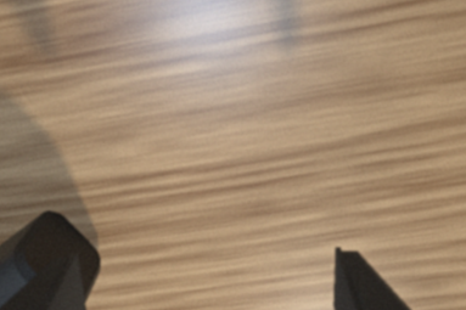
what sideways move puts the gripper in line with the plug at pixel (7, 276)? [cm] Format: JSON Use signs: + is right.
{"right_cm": -5}
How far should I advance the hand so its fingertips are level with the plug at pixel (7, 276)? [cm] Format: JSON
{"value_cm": 1}
